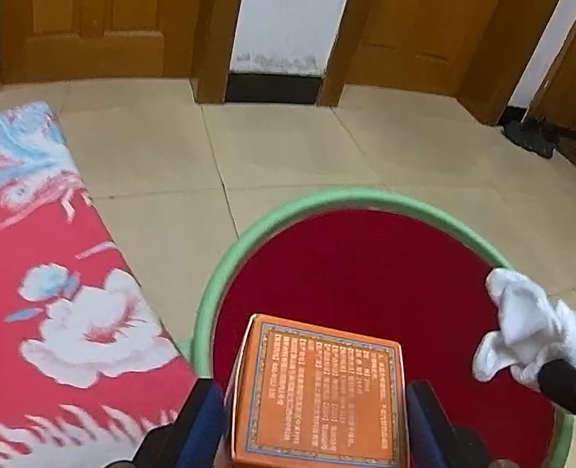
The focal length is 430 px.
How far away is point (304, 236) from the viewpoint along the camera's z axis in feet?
0.98

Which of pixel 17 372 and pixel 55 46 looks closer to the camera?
pixel 17 372

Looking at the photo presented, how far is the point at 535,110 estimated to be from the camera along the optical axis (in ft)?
6.14

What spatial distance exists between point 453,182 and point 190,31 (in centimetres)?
109.4

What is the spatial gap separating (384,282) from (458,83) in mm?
1962

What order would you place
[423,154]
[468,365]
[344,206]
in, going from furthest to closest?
[423,154] > [468,365] > [344,206]

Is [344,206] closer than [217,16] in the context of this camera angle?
Yes

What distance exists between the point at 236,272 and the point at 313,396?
154mm

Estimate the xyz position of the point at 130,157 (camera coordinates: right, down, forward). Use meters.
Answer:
(-0.452, -0.227, 1.171)

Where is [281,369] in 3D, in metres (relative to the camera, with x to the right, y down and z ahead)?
(-0.002, 0.036, 0.112)

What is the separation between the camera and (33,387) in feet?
0.49

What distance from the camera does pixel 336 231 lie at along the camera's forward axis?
311 mm

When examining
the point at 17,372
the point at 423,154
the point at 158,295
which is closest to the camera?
the point at 17,372

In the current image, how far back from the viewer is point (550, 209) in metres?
1.47

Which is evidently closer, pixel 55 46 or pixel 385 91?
pixel 55 46

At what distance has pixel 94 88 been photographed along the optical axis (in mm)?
1410

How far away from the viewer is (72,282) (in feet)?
0.63

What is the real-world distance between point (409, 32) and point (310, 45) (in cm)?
57.7

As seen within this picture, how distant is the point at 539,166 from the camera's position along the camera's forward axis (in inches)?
68.29

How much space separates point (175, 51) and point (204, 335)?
4.945 feet

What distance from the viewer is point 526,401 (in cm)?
25.2

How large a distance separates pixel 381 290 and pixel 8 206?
0.970 feet

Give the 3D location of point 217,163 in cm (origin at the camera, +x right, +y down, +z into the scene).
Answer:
(-20.3, -20.4, 121.6)
